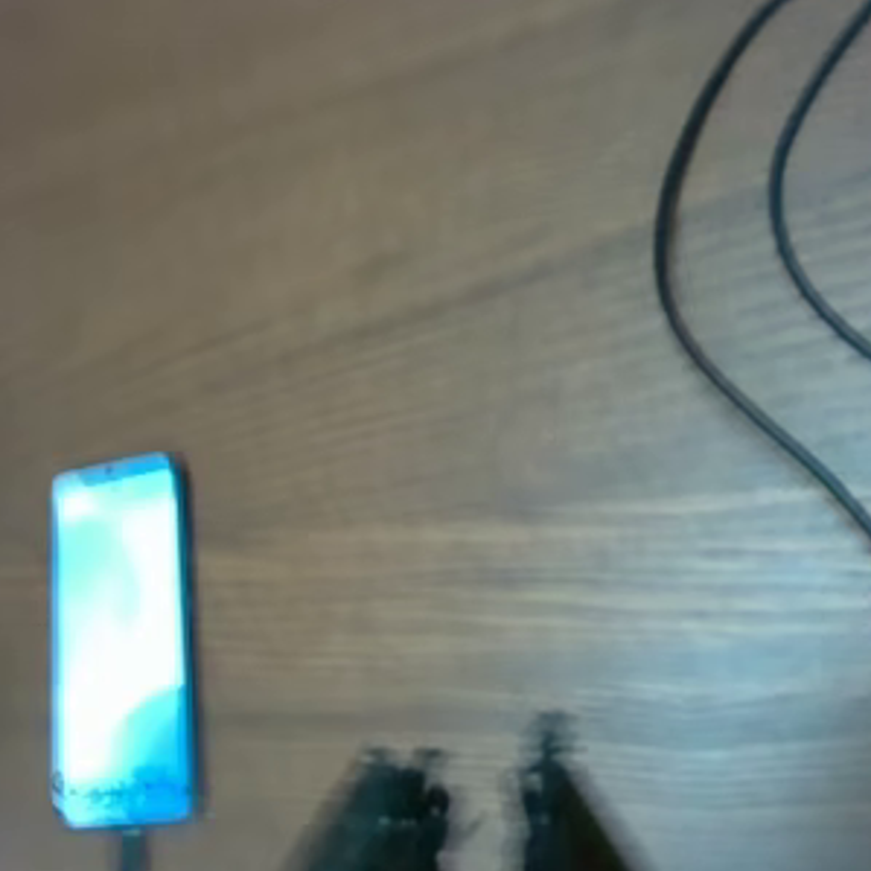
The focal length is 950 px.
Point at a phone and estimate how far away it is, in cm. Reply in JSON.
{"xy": [123, 782], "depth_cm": 41.2}
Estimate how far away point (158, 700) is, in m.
0.41
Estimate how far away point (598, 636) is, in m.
0.36
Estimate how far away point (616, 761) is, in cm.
34.8
